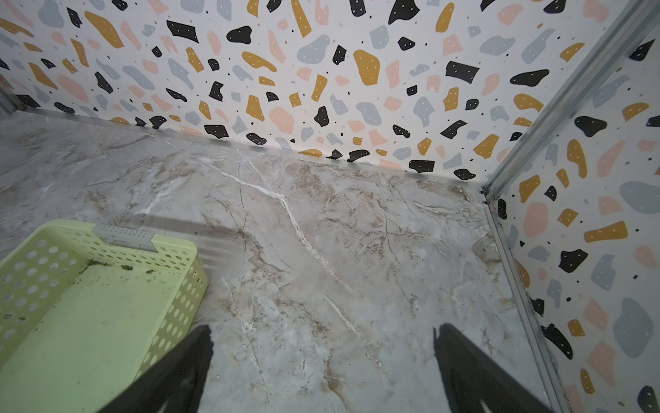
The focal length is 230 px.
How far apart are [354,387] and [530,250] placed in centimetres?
39.4

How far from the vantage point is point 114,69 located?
1.606ft

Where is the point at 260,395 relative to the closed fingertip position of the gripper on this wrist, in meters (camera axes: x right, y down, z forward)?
(-0.075, 0.160, 0.178)

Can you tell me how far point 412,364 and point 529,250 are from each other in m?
0.32

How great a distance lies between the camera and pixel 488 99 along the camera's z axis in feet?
1.36

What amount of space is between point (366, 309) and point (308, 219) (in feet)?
0.57

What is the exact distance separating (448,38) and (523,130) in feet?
0.76

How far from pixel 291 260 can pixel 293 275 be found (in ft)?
0.08

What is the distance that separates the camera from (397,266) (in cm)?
38.4

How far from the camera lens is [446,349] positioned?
0.09m

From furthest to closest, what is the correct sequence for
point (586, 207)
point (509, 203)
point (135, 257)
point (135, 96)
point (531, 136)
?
point (135, 96) → point (509, 203) → point (531, 136) → point (586, 207) → point (135, 257)

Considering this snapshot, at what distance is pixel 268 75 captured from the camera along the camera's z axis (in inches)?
17.76

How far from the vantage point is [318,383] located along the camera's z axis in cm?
28.3

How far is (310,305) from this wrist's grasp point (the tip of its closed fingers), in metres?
0.26

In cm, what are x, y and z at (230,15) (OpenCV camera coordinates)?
(-16.0, -29.8, 39.0)

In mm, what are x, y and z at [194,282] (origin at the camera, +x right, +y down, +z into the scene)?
(-169, 94, 299)

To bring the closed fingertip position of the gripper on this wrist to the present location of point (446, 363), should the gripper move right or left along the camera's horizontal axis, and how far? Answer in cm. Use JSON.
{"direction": "right", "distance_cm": 4.7}

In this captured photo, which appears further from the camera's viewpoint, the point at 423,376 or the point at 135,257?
the point at 135,257

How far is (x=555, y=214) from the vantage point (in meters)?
0.39

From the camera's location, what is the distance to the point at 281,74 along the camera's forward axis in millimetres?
446

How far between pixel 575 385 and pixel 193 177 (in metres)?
0.70

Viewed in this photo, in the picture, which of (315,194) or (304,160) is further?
(304,160)

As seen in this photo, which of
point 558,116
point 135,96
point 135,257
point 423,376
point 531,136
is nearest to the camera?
point 423,376

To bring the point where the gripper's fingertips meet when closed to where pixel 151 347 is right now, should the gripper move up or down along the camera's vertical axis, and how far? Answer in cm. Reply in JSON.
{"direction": "down", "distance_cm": 8.4}

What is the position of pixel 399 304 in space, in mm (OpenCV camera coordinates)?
(111, 140, 347)

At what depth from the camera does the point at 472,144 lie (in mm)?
480
